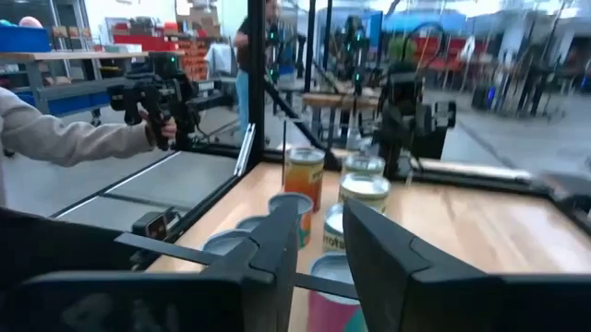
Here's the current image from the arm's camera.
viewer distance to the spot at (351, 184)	39.8 cm.
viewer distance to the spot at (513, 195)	71.4 cm.
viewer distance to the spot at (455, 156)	298.4 cm.
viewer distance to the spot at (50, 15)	316.4 cm.
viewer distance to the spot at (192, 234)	52.3 cm.
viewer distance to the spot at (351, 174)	42.9 cm.
